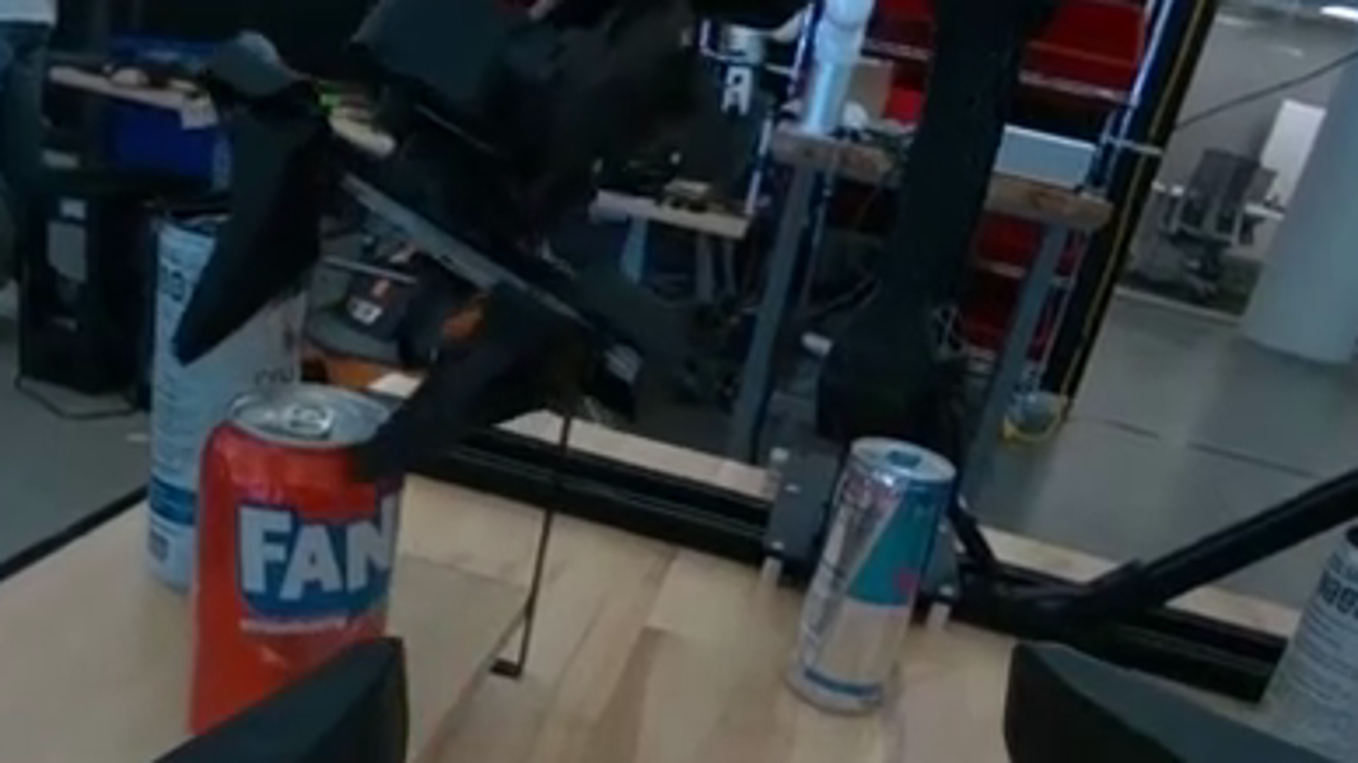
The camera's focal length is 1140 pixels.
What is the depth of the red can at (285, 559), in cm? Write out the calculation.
Physical size ≈ 6.0 cm
Endpoints: (199, 554), (391, 566)
Size in the image = √((391 - 199)² + (566 - 554)²) = 192 px
Depth = focal length · physical size / size in the image = 1140 · 6.0 / 192 = 35.6 cm
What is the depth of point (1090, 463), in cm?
375.6
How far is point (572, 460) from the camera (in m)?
0.80
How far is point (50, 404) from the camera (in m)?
2.85
